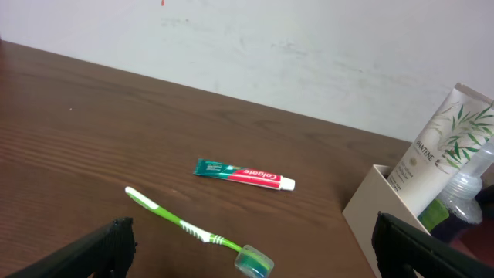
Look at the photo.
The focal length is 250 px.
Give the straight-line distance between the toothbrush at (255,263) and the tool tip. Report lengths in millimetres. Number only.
182
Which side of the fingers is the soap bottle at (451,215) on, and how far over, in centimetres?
right: 21.4
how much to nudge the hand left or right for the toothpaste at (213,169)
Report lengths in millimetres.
left: 51
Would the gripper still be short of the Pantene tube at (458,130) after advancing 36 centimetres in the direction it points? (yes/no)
no
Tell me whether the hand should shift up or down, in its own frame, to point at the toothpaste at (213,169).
down
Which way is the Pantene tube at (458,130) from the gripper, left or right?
right
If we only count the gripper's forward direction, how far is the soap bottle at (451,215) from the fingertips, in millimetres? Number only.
129
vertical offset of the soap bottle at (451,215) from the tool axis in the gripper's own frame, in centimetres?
down: 11.4
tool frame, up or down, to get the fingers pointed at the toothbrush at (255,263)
down
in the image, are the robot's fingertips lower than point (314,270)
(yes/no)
no
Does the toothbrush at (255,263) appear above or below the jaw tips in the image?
below
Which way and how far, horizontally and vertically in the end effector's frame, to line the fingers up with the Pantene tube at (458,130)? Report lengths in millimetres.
right: 201, then down: 24
